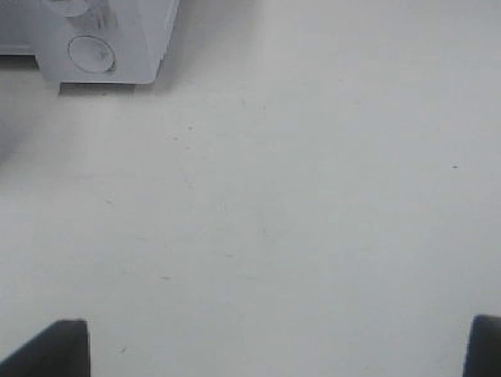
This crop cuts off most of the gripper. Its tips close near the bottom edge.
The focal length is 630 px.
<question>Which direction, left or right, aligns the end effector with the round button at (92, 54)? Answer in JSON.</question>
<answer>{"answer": "left"}</answer>
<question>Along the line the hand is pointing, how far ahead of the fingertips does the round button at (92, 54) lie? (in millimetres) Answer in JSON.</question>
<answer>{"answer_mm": 410}</answer>
